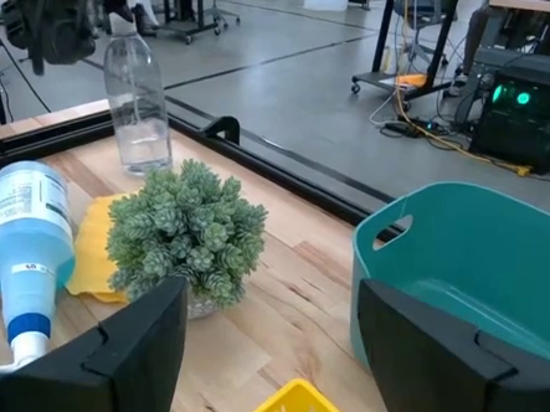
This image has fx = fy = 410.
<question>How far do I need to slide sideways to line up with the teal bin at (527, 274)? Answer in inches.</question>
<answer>Estimate: 10.3in right.</answer>
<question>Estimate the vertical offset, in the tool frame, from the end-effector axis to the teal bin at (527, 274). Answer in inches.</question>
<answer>You'd move 4.7in down.</answer>
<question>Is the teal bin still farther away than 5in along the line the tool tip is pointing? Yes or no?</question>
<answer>yes</answer>
